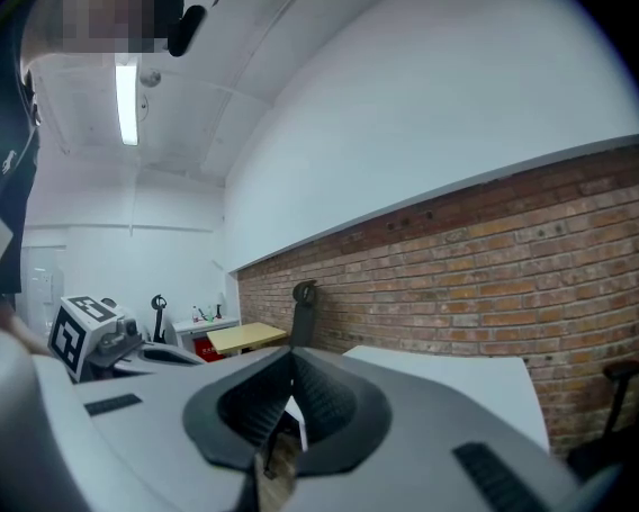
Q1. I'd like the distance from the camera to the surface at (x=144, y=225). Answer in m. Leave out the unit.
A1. 1.51

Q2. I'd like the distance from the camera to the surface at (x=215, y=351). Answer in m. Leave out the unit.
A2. 1.54

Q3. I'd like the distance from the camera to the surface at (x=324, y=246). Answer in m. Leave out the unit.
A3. 1.12

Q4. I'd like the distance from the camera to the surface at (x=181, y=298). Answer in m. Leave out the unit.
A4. 1.70

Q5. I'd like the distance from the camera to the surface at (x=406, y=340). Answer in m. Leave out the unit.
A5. 0.71

